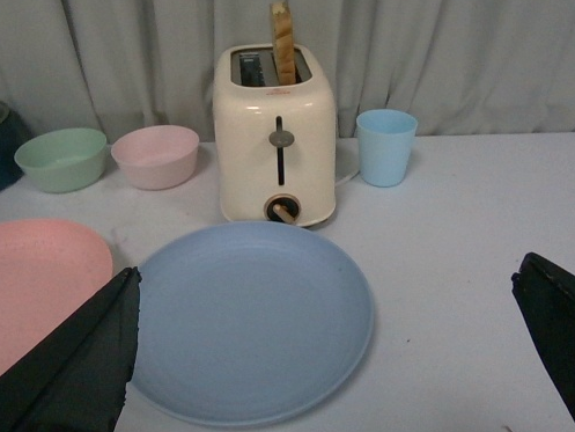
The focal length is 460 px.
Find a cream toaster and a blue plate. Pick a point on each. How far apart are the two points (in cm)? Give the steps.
Cream toaster: pixel (275, 129), depth ≈ 45.3 cm
Blue plate: pixel (257, 316), depth ≈ 42.2 cm
Gap in the image plane ≈ 17.5 cm
Depth gap = 45.3 - 42.2 = 3.1 cm
Straight-line distance = √(gap in the image plane² + depth gap²) = √(17.5² + 3.1²) = 17.8 cm
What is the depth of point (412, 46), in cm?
63.3
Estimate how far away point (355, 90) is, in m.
0.677
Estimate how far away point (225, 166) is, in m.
0.495
